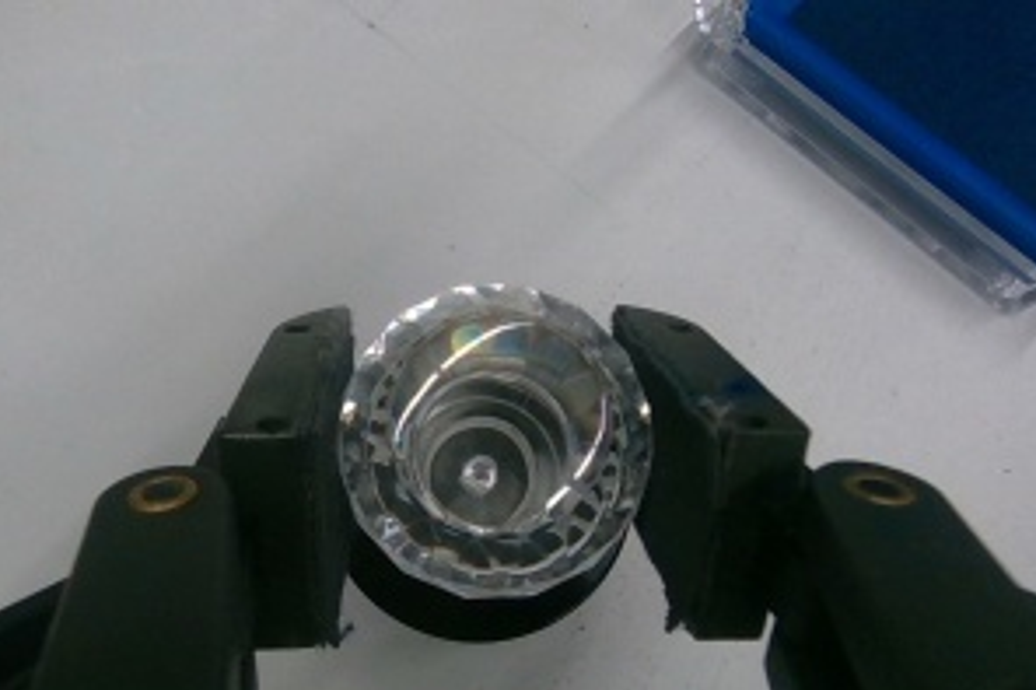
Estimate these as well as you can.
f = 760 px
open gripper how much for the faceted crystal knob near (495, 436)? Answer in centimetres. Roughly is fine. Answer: 4
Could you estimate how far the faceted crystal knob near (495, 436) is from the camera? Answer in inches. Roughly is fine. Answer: 4
